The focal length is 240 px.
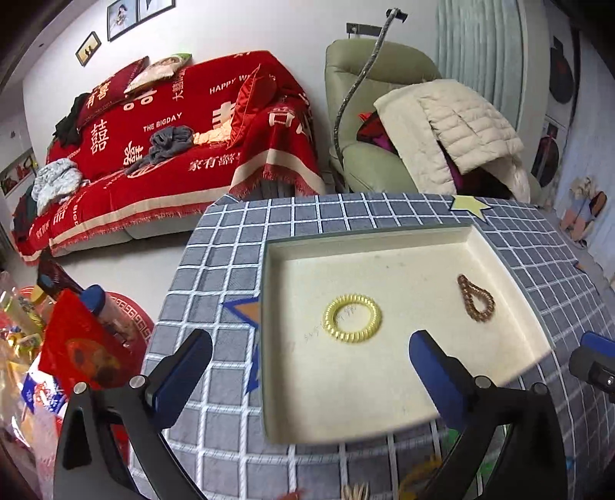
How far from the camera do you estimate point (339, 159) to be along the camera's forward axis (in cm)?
74.1

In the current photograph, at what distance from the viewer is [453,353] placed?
187 millimetres

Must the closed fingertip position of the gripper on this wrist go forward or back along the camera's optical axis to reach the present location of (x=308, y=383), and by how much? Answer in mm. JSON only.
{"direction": "forward", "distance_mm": 53}

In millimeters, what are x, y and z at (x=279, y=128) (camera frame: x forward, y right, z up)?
(716, -106, 461)

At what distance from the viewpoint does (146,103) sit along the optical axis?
101.4cm

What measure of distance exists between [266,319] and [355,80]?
1184 mm

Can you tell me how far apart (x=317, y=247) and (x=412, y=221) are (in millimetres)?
169

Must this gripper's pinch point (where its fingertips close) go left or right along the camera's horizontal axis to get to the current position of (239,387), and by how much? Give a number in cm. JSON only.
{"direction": "left", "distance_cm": 6.3}

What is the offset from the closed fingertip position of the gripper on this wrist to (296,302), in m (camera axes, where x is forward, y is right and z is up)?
(0.115, -0.014, -0.006)

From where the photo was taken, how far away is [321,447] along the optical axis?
14.5 cm

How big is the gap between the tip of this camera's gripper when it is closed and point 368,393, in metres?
0.10

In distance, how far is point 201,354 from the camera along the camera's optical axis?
93 millimetres

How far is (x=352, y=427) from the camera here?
15.5cm

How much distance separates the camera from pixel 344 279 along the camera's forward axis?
26.3 cm

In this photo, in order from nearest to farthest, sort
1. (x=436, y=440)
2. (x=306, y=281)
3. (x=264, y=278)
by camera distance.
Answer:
(x=436, y=440) → (x=264, y=278) → (x=306, y=281)

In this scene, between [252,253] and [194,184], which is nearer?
[252,253]

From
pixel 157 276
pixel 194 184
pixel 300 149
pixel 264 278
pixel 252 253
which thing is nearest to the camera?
pixel 264 278

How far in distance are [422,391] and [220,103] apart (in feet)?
5.08

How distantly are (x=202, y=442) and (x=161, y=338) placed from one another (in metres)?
0.12

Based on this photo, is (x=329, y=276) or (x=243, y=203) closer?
(x=329, y=276)

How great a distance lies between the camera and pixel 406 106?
1.972ft

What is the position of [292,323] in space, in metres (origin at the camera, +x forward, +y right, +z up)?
(0.227, -0.018, -0.059)

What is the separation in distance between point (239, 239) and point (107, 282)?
1.28m

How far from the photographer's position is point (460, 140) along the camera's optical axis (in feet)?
1.61

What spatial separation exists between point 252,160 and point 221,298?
0.67 meters

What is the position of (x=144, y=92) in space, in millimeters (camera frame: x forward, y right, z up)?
(972, -1107, 1135)
